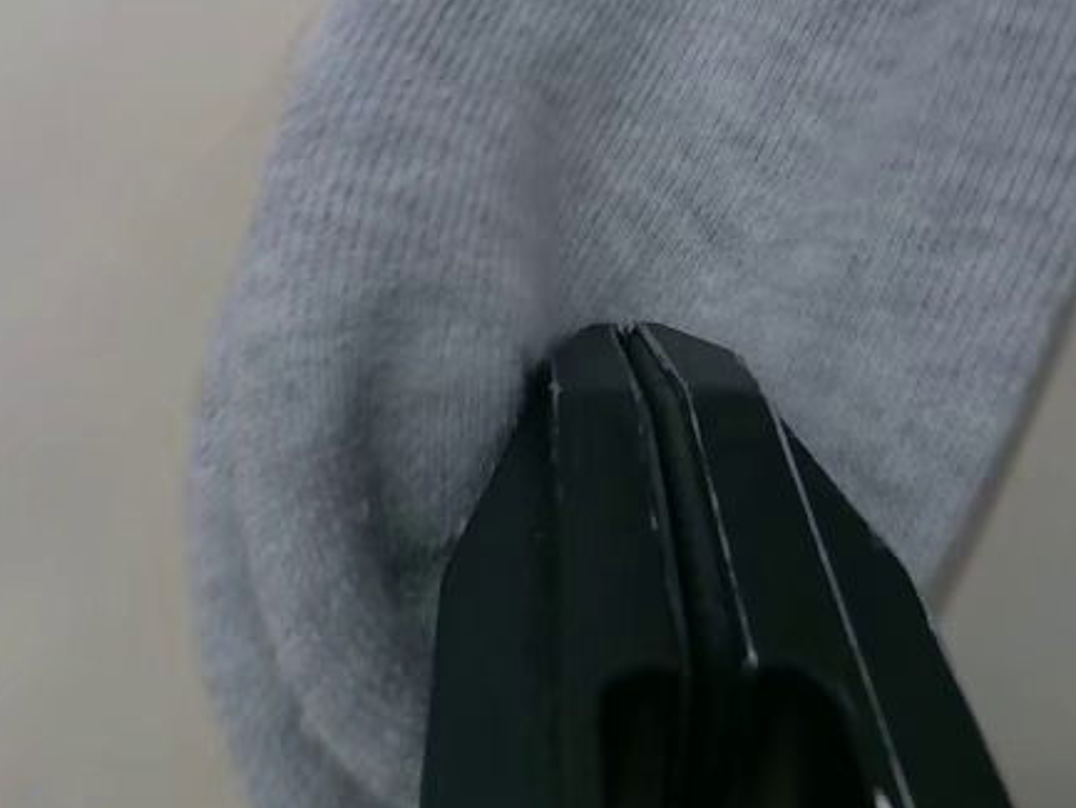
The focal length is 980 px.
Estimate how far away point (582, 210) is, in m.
0.093
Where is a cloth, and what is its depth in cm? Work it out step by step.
Pixel: (754, 31)
Opposite edges: (316, 31), (1027, 394)
Span in the image = √((1027 − 316)² + (394 − 31)²) = 798 px
Actual span ≈ 7.1 cm
Depth = focal length × actual span ÷ span in the image = 980 × 7.1 ÷ 798 = 8.7 cm
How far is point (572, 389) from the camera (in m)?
0.071
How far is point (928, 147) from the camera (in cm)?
9.0
